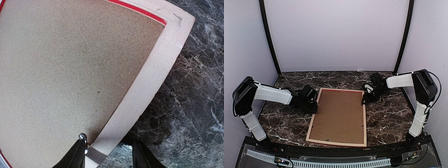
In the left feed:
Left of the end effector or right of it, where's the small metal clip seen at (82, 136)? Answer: Left
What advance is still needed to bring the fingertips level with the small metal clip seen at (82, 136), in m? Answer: Around 0.010 m
